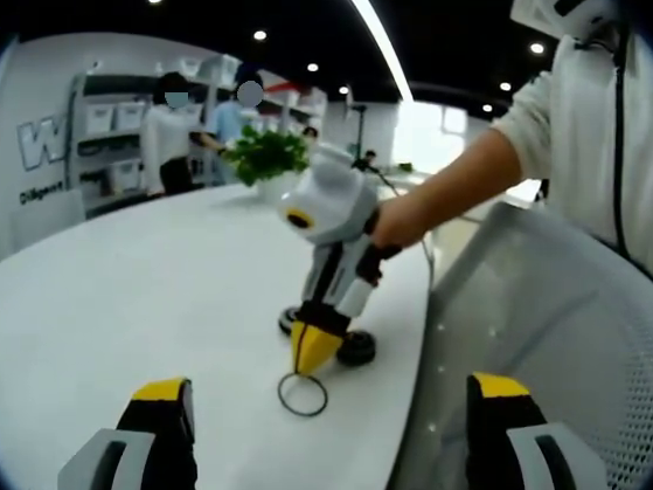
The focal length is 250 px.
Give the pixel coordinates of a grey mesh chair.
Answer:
(551, 318)

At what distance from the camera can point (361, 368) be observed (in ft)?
0.730

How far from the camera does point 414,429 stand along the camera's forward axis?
170 mm

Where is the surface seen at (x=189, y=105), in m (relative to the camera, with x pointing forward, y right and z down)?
(1.860, -1.297, -1.368)

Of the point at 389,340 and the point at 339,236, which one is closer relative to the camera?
the point at 339,236

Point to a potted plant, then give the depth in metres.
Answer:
[265,154], 0.850 metres

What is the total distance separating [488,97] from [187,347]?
521.3 centimetres

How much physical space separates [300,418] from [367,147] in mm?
5438

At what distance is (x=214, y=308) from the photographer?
0.292 meters

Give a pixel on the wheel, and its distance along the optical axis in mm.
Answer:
(354, 347), 226 mm

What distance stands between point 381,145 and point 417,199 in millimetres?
5239

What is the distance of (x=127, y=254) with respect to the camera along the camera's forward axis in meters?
0.412

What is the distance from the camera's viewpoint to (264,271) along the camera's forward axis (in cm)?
40.0

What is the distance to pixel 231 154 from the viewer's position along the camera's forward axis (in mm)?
840

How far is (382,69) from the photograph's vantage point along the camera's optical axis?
380.5cm

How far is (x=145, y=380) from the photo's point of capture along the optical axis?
0.163 m

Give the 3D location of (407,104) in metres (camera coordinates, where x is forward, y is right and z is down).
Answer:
(4.564, 1.717, -3.054)

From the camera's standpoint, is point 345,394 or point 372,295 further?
point 372,295

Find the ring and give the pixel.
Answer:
(301,395)

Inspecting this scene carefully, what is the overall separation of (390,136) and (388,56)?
2205 mm

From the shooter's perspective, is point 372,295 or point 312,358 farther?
point 372,295
